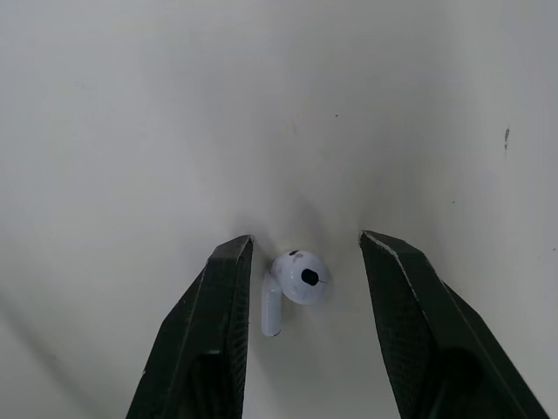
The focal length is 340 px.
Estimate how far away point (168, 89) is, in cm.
8.7
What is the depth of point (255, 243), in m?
0.100
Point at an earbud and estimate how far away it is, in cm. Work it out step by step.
Position in the image: (297, 275)
Edges: (262, 308), (320, 260)
Size in pixels = sqrt((320 - 262)^2 + (308 - 260)^2) = 75 px
Real size: about 2.3 cm
Distance from the camera = focal length * real size / size in pixels = 340 * 2.3 / 75 = 10.4 cm
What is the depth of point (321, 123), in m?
0.092
